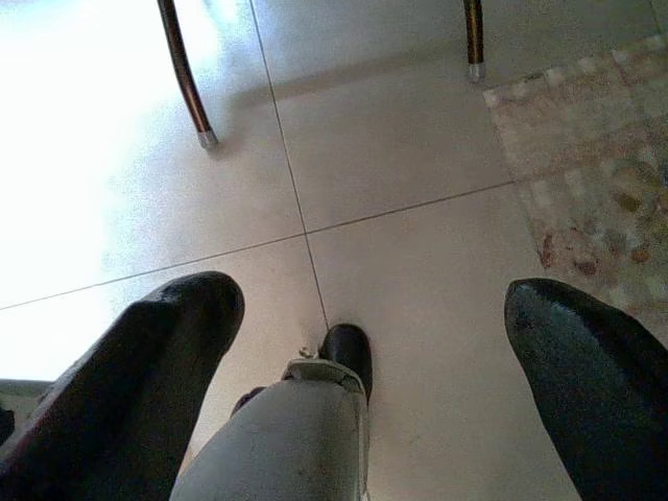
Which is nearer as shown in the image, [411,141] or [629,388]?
[629,388]

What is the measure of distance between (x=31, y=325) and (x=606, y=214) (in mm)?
889

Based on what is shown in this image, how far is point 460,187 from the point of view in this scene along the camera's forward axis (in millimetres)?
629

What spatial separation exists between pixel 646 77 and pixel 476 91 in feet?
0.82

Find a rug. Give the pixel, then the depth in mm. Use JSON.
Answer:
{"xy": [595, 177], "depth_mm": 616}

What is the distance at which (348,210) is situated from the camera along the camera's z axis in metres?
0.63

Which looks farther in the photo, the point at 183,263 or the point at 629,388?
the point at 183,263

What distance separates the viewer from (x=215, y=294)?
9.1 cm

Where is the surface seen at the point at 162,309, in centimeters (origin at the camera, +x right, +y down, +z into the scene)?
(-3.0, 1.1, 7.4)

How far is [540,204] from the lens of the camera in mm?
621

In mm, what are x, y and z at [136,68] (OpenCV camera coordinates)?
(-320, -287, 682)

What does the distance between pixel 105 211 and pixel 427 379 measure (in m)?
0.55

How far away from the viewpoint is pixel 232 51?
667mm

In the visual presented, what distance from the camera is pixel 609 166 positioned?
615mm

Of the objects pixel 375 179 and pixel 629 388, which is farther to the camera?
pixel 375 179

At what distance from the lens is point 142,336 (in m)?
0.07

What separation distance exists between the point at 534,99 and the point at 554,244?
0.714ft

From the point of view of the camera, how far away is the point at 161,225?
652 mm
